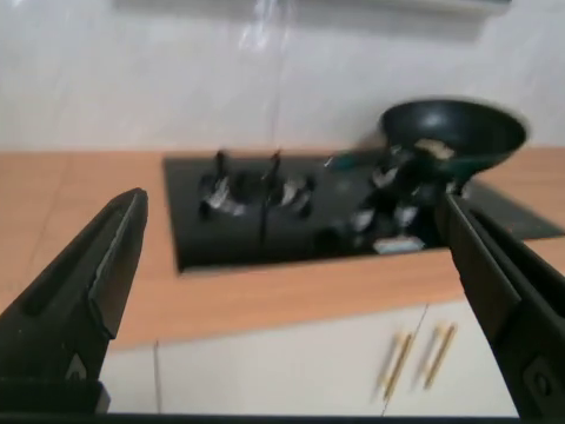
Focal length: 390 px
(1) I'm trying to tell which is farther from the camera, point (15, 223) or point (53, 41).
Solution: point (53, 41)
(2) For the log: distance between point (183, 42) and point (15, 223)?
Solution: 20.0 inches
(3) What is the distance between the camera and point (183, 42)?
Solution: 33.1 inches
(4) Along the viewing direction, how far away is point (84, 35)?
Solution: 30.5 inches
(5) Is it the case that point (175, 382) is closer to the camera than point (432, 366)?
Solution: yes
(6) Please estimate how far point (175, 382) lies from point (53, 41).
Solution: 27.9 inches
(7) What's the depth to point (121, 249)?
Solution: 3.9 inches
